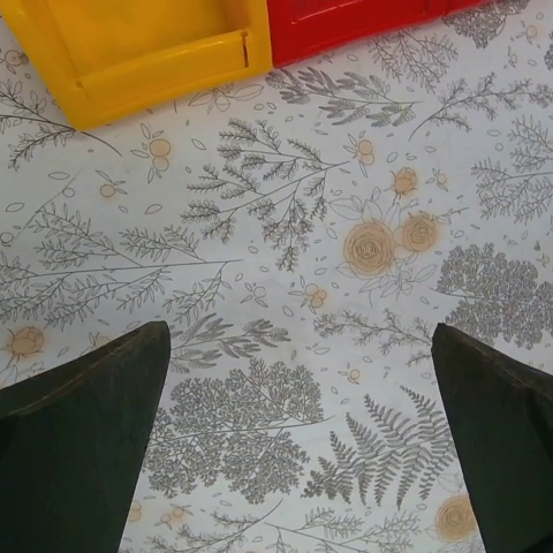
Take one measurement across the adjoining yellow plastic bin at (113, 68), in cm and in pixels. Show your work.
True span ≈ 12.4 cm
Opposite edges: (35, 65), (271, 65)
Span in the image = 271 - 35 = 236 px
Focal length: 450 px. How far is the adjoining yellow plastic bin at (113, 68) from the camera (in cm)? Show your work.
Depth = focal length · true span / span in the image = 450 · 12.4 / 236 = 23.6 cm
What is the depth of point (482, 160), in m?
0.343
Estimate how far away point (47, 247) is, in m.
0.276
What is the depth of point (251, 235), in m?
0.306
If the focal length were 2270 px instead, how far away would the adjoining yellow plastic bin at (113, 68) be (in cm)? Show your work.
Depth = focal length · true span / span in the image = 2270 · 12.4 / 236 = 119.3 cm
